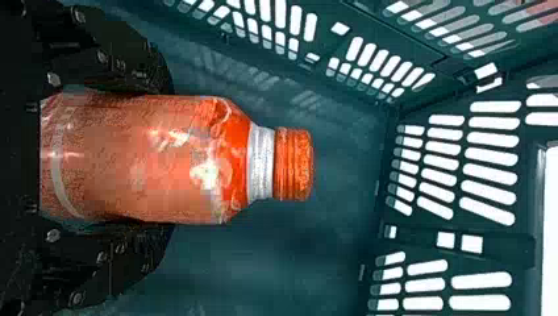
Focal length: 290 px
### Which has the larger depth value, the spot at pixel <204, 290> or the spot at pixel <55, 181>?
The more distant is the spot at pixel <204, 290>.

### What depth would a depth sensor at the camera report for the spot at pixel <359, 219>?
Estimated at 30.6 cm.

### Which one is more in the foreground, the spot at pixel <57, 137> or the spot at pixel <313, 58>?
Looks like the spot at pixel <57, 137>.

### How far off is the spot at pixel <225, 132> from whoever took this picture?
Approximately 14.2 cm.

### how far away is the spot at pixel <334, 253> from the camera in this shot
That's 29.2 cm.

